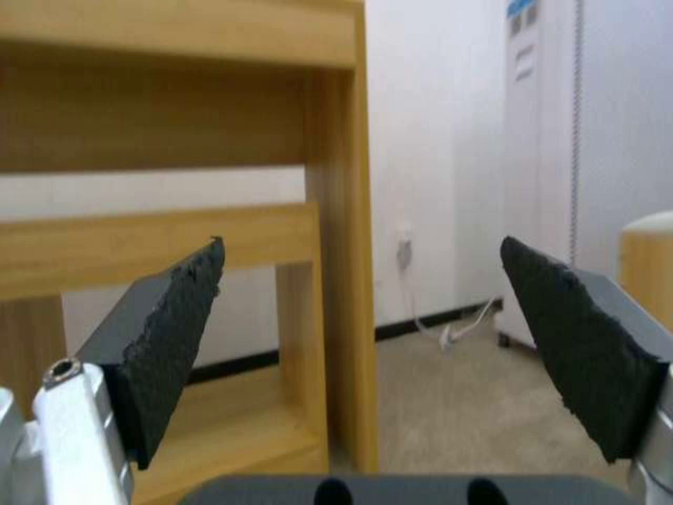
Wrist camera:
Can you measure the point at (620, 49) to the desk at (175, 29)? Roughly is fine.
4 ft
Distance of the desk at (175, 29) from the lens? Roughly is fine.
2 ft
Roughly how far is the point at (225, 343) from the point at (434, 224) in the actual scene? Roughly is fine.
3 ft
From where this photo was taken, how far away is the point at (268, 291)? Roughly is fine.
5 ft
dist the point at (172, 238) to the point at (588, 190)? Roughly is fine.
4 ft
